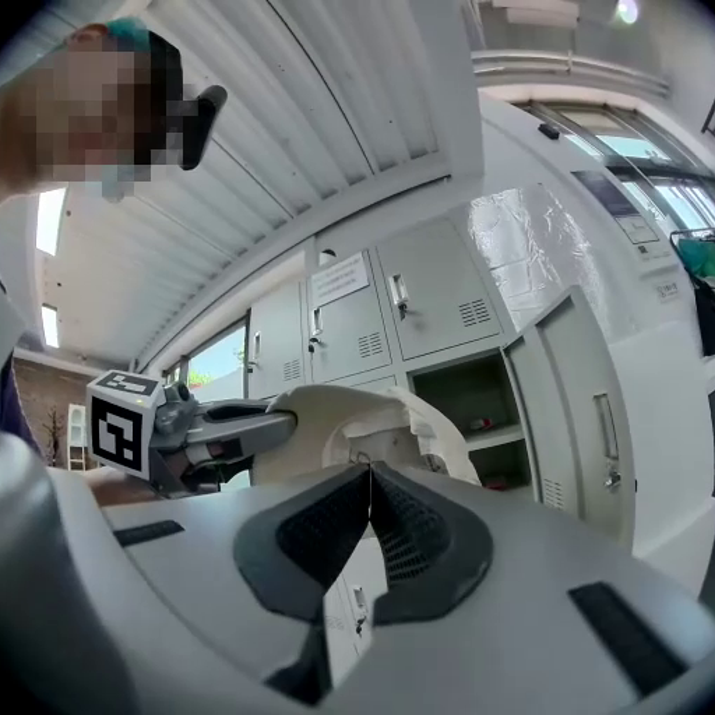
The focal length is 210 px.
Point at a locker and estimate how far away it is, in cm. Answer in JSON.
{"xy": [440, 303], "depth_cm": 54.1}
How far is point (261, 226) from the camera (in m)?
1.53
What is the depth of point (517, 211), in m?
0.58
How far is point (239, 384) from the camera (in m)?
1.96
